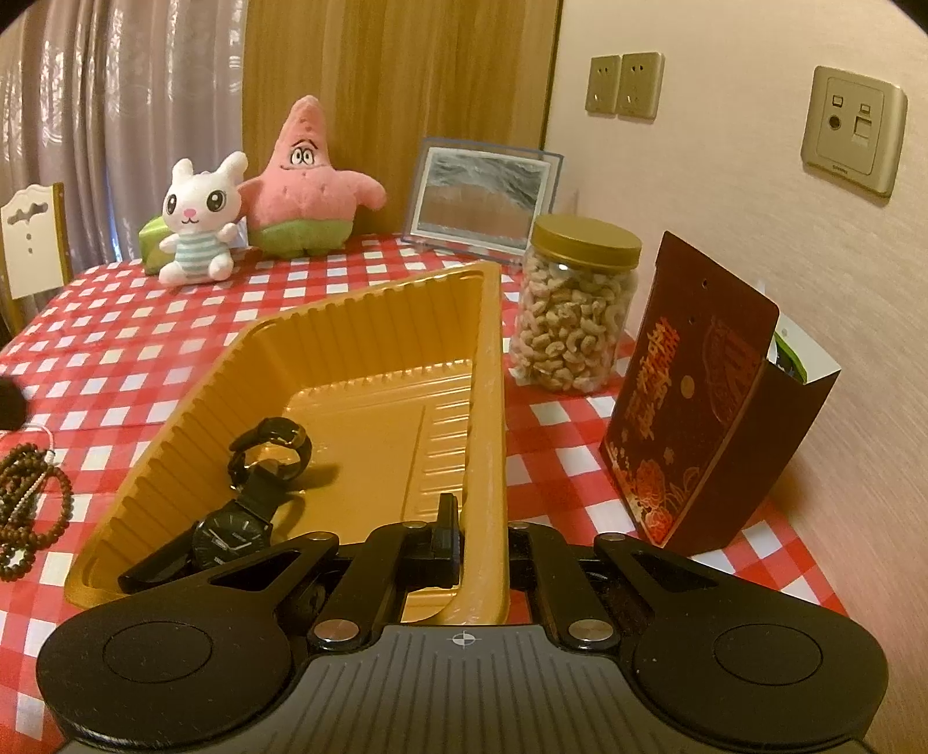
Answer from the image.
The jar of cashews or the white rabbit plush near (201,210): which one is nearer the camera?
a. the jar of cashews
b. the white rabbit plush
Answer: a. the jar of cashews
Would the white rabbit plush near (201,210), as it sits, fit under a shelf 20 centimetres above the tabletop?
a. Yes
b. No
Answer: a. Yes
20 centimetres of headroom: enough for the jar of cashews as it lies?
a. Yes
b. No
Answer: a. Yes
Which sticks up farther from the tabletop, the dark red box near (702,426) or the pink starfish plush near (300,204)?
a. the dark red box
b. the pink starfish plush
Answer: b. the pink starfish plush
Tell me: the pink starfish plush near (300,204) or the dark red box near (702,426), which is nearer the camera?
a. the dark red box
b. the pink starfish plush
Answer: a. the dark red box
